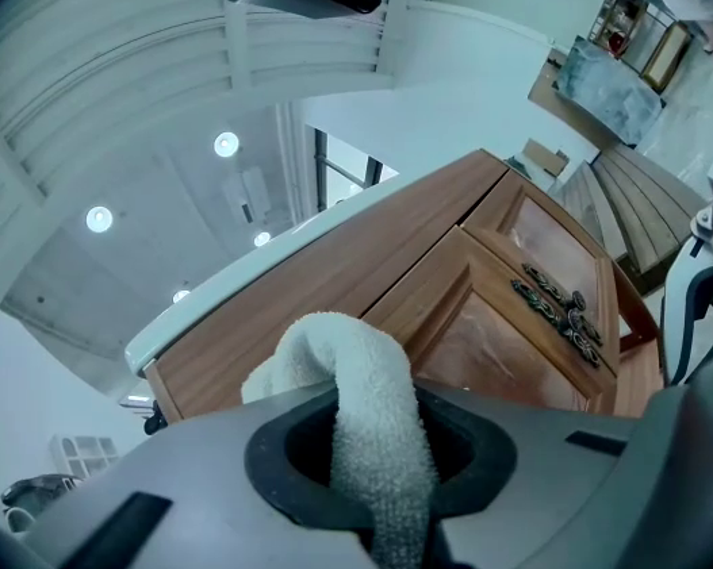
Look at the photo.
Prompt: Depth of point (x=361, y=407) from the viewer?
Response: 2.6 in

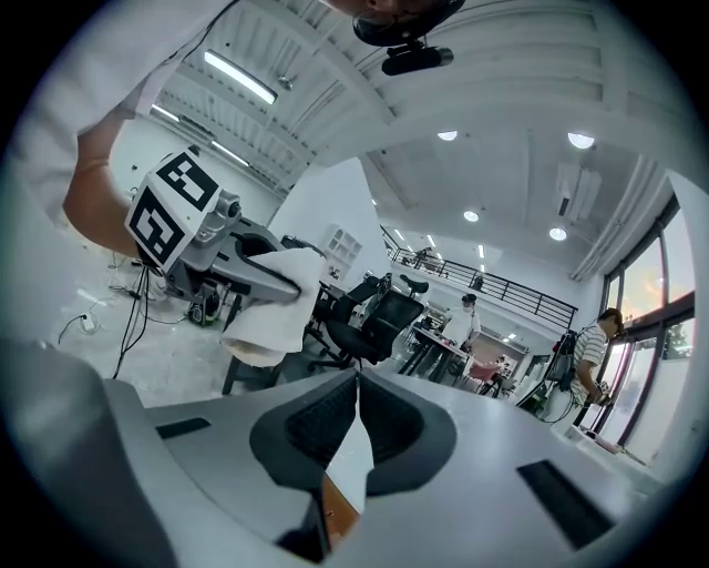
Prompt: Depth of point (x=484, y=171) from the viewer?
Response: 105.4 in

